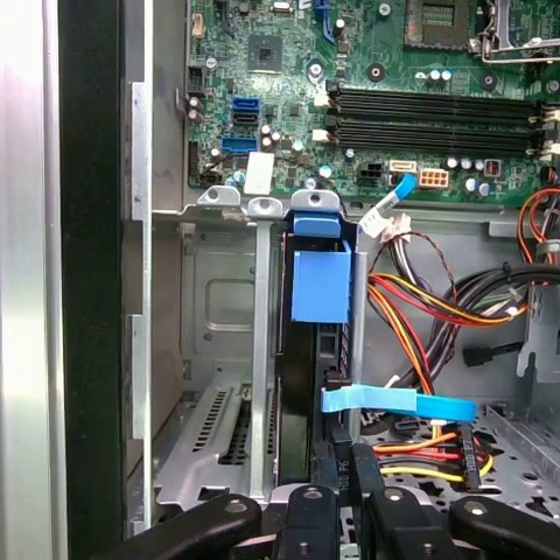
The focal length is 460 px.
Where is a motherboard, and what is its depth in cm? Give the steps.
Position in the image: (356, 93)
Opposite edges: (186, 90), (559, 105)
Size in the image = sqrt((559 - 186)**2 + (105 - 90)**2) = 373 px
Actual size ~ 23.7 cm
Distance from the camera = focal length * actual size / size in the image = 460 * 23.7 / 373 = 29.2 cm
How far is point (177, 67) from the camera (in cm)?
27.2
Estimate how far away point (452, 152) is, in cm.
29.9
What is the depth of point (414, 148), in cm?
29.8
